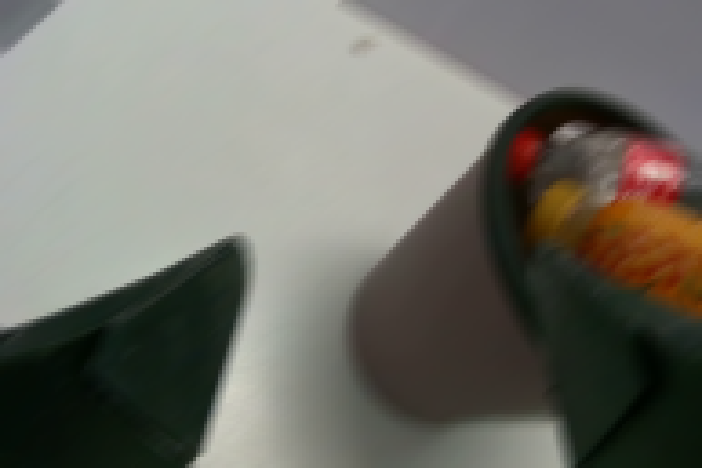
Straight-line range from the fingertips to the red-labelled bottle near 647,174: 178 millimeters.
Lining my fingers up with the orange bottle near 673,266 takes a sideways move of 122 millimeters to the right.
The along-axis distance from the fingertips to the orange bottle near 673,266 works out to 34 millimeters.
